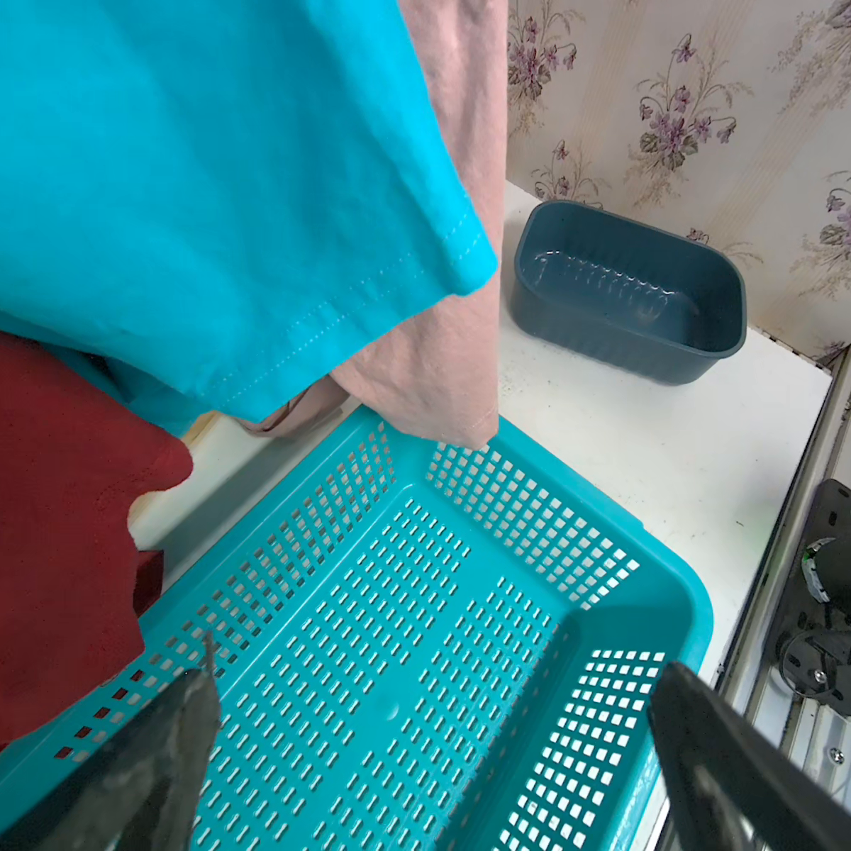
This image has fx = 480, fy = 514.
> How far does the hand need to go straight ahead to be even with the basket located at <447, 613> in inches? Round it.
8 in.
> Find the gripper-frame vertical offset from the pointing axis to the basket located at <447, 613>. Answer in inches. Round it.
Down 8 in.
